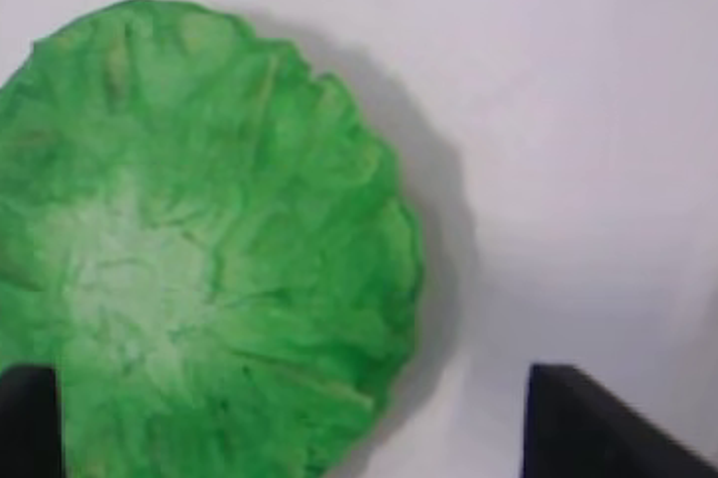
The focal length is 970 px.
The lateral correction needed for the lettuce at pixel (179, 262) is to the left.
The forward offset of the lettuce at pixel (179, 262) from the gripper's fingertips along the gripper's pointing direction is 0.082m.
